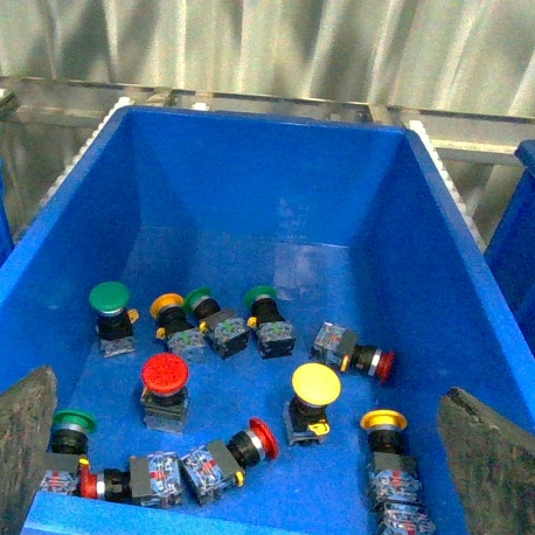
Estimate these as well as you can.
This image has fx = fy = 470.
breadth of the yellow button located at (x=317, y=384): 4 centimetres
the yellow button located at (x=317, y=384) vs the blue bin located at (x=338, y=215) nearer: The yellow button
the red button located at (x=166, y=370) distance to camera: 40 centimetres
